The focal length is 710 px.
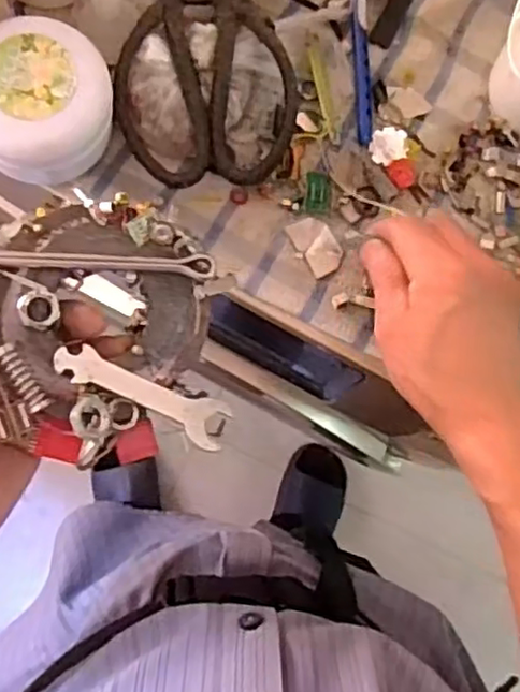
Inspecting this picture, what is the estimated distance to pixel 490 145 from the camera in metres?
0.47

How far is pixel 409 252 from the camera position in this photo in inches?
15.05

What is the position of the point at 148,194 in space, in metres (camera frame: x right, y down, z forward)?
(-0.071, -0.097, 0.446)

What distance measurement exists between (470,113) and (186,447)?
1006 millimetres

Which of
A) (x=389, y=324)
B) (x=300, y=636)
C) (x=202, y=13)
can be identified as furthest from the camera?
(x=202, y=13)

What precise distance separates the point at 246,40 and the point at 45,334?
246mm

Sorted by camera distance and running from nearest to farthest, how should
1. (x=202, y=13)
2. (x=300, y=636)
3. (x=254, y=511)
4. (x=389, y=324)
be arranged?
(x=300, y=636), (x=389, y=324), (x=202, y=13), (x=254, y=511)

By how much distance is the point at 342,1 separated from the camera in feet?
1.51

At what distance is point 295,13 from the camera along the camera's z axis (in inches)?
17.98

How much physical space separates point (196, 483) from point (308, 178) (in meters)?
1.04

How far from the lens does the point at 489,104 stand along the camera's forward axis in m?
0.48

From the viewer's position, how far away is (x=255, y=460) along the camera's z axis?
4.771ft

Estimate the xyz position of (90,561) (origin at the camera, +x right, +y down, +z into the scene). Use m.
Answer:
(-0.115, 0.144, 0.499)

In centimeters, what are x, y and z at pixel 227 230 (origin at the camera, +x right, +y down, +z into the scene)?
(-2.1, -7.4, 44.6)

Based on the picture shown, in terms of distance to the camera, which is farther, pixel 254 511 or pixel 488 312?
pixel 254 511

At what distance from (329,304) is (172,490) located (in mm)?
1008

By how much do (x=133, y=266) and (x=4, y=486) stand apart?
0.408 ft

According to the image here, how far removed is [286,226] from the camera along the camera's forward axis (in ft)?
1.48

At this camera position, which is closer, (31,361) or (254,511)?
(31,361)

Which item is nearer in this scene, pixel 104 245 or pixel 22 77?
pixel 104 245

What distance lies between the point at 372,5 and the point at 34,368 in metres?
0.34

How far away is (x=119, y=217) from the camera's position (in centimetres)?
31.9

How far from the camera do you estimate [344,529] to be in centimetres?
134.2
